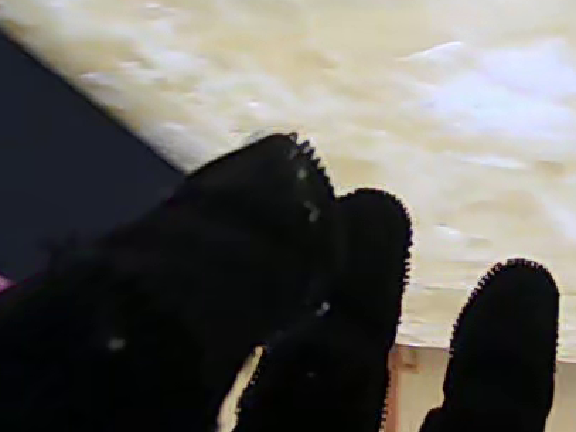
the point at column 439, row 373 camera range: 531mm
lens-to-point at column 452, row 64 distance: 226mm
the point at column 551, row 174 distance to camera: 265mm
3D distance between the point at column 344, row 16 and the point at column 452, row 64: 35mm
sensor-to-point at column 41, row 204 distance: 289mm
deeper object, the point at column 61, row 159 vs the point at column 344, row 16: the point at column 61, row 159
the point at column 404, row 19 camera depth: 214mm
